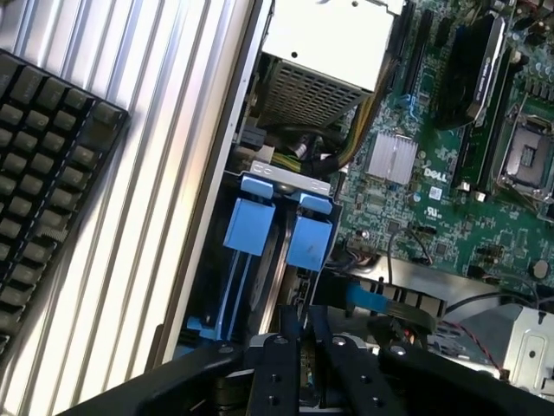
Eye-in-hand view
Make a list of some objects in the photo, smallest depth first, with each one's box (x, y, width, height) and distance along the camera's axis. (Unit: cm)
1. black keyboard: [0, 49, 128, 305]; 27.3 cm
2. silver heatsink: [366, 133, 51, 52]; 33.1 cm
3. green motherboard: [339, 0, 215, 287]; 36.4 cm

